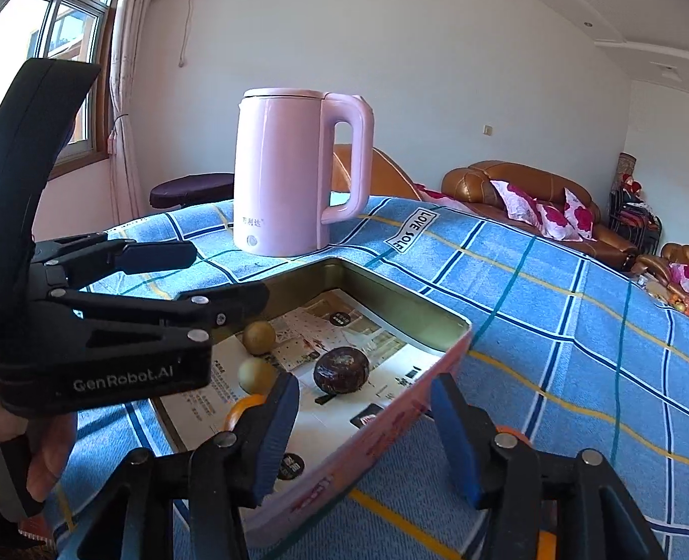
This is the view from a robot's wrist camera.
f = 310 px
Q: So how far away from us is the spot at pixel (440, 422) in this picture? Tell me briefly.
A: 0.3 ft from the camera.
Q: So how far away from us is the spot at pixel (229, 107) in this picture? Tell me briefly.
A: 6.1 ft from the camera.
Q: So how far away from us is the spot at pixel (171, 196) in this picture? Tell me briefly.
A: 5.1 ft from the camera.
Q: So how far away from us is the spot at pixel (611, 338) in this picture? Tell me briefly.
A: 0.8 ft from the camera.
Q: So how far away from us is the spot at pixel (536, 208) in this picture? Tell me briefly.
A: 6.8 ft from the camera.
Q: So how far away from us is the spot at pixel (223, 79) in this picture? Tell me briefly.
A: 5.7 ft from the camera.
Q: what's the real distance the spot at pixel (229, 107) to the spot at pixel (223, 79)
Tell me briefly.
A: Roughly 0.8 ft in a straight line.
